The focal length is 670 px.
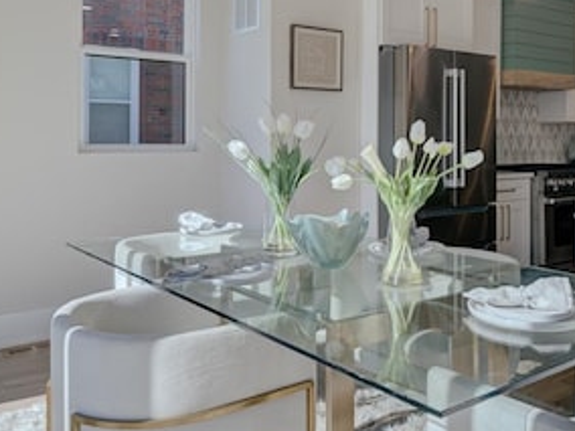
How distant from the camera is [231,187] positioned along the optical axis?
15.0 feet

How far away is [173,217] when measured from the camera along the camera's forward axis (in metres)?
4.50

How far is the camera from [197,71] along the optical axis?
452 centimetres

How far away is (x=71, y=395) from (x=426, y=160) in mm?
1110

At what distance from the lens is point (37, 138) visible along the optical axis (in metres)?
4.01

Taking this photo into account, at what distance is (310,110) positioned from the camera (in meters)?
4.29

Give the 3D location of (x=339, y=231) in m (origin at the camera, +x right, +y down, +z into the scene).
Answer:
(0.16, 0.04, 1.95)

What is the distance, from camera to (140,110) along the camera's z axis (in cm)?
441

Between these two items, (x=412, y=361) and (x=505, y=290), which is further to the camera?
(x=505, y=290)

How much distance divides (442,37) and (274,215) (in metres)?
2.96

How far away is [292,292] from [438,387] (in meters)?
0.71

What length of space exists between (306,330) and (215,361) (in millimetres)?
337

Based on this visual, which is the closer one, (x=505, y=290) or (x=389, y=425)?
(x=505, y=290)

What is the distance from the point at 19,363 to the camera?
147 inches

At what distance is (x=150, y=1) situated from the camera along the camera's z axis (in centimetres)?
437

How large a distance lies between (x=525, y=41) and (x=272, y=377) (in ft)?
15.0

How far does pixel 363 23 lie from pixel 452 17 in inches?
31.3

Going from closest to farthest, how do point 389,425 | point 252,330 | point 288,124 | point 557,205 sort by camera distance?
point 252,330, point 288,124, point 389,425, point 557,205

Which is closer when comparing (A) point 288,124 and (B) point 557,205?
(A) point 288,124

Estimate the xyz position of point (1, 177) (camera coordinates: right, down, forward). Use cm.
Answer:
(-158, -24, 393)

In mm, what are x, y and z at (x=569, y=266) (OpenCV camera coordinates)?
(2519, 443, 5797)

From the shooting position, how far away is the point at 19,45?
3893mm

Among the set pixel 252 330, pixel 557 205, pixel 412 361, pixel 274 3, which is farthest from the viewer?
pixel 557 205
